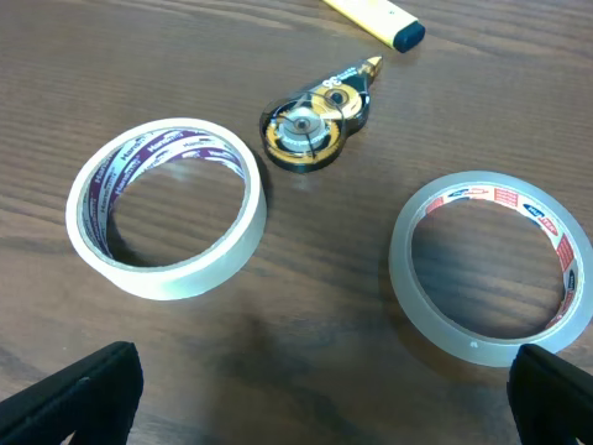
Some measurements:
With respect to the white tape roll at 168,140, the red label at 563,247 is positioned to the right in the frame.
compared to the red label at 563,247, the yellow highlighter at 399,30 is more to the left in this shot.
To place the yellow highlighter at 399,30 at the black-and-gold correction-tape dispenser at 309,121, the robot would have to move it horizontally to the left in the image.
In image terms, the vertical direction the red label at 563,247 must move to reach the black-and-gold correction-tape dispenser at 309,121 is up.
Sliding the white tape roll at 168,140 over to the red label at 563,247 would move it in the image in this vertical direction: down.
